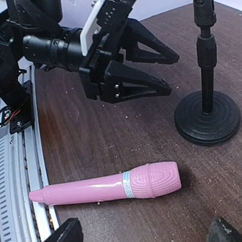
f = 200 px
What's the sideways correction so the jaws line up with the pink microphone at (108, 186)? 4.3 cm to the left
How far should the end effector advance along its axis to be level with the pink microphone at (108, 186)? About 13.0 cm
